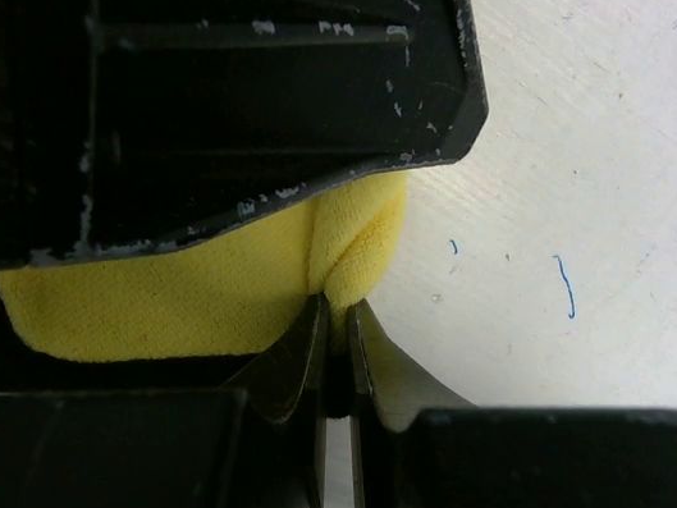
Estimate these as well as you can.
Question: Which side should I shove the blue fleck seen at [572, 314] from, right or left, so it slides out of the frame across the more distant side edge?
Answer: right

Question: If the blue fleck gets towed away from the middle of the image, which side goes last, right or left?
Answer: left

